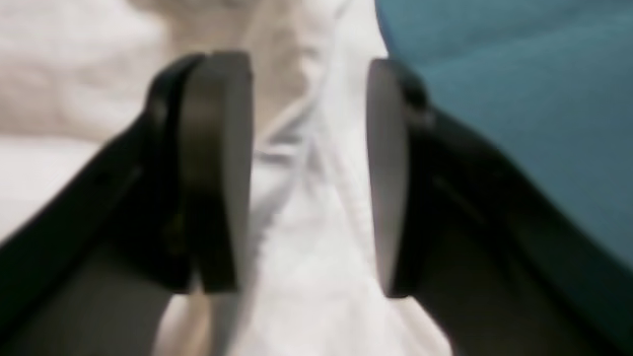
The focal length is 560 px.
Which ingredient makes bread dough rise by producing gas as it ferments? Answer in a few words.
Yeast
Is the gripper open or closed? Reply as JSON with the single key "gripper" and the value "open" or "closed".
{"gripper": "open"}
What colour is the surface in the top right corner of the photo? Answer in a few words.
Dark teal blue
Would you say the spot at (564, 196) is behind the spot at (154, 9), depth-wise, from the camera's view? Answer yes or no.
Yes.
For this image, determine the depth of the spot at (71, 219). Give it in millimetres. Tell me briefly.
Around 74 millimeters.
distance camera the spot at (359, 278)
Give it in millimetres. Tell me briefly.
174 millimeters or so.
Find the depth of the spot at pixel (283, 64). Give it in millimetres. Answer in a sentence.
I'd say 119 millimeters.
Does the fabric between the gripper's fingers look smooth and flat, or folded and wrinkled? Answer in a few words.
Folded and wrinkled
